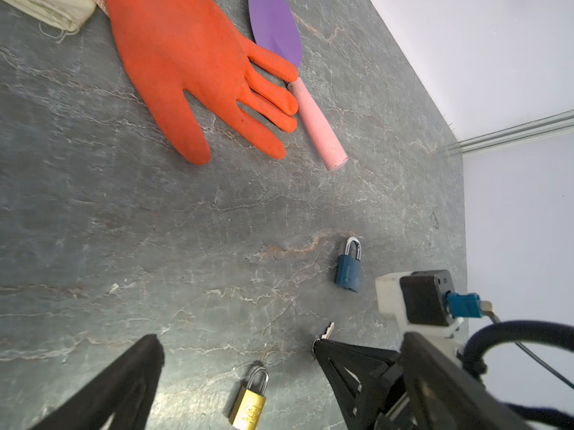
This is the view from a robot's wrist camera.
Always grabbing the rightmost remaining item in view, which of the pink handle or the orange glove gets picked second?
Answer:
the orange glove
Going straight to the orange glove from the pink handle, does the wrist move toward the image's right or left side?
Answer:
left
Suppose a cable pulls the pink handle and the orange glove toward the lens at the same speed. Does the pink handle arrive first?
Answer:
no
If both were identical tools, which would look smaller to this wrist camera, the orange glove or the pink handle?
Answer:
the pink handle
